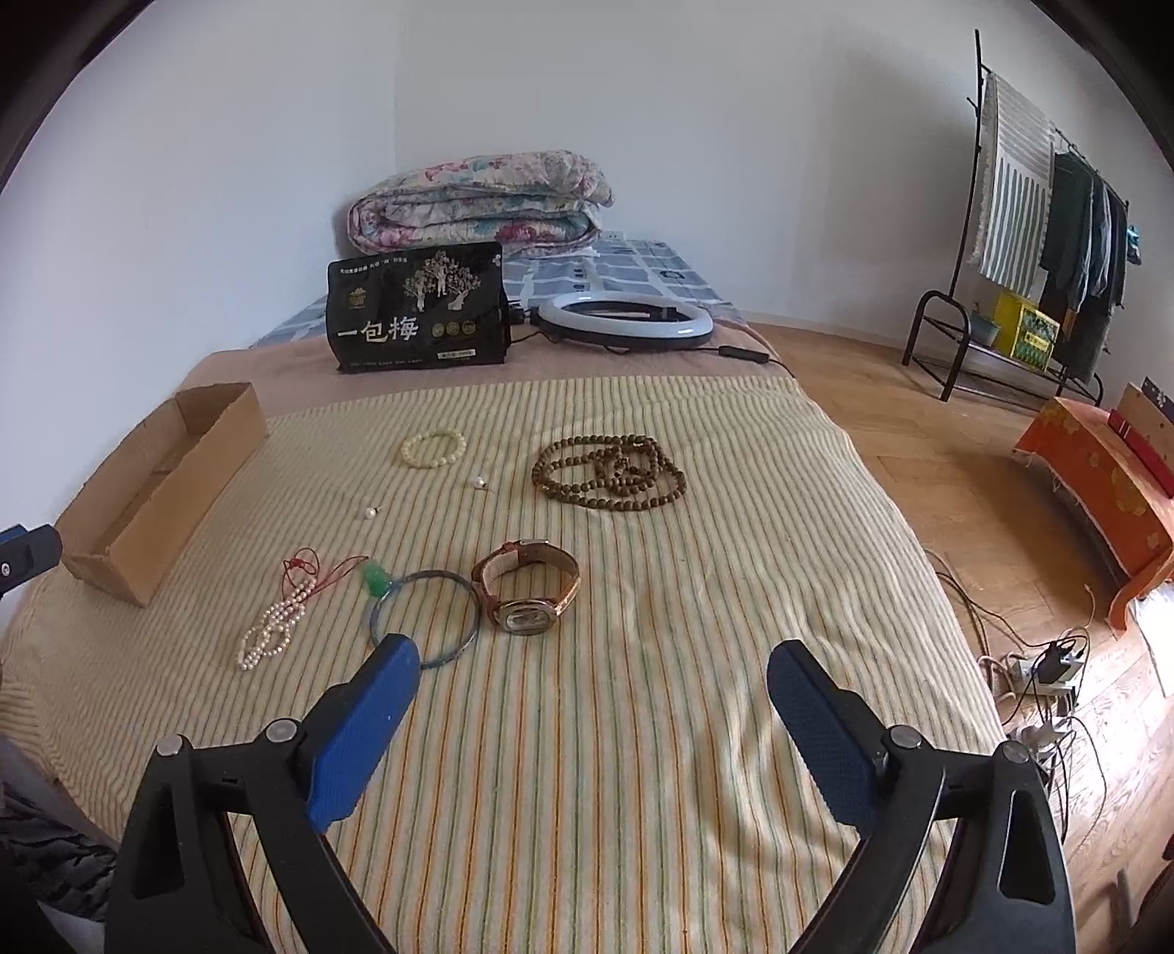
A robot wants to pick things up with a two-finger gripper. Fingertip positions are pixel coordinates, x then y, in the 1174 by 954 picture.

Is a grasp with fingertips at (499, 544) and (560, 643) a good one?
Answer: Yes

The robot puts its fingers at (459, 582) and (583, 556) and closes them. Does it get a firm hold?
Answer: Yes

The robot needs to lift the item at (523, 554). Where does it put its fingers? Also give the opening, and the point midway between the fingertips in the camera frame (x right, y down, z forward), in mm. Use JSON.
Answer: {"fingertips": [[456, 596], [597, 579]], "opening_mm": 86, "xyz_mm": [-39, 47, 267]}

